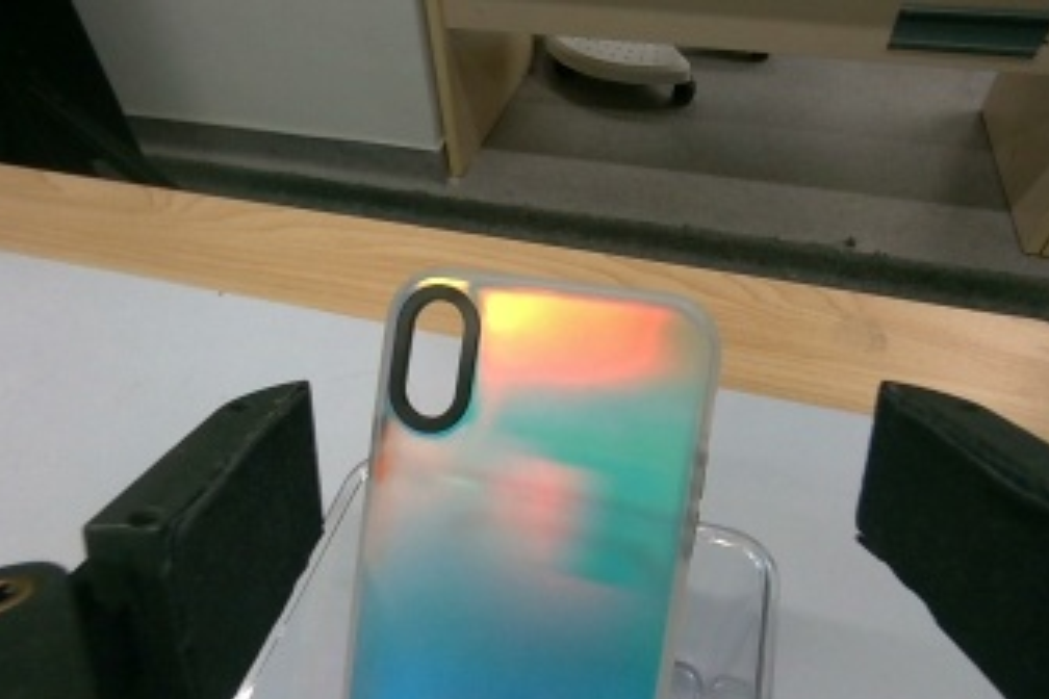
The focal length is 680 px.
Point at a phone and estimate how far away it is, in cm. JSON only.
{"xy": [529, 528], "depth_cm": 14.4}
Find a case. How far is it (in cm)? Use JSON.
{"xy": [722, 681], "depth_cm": 19.3}
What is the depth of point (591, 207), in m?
1.40
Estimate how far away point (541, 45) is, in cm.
183.2
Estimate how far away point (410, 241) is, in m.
0.37
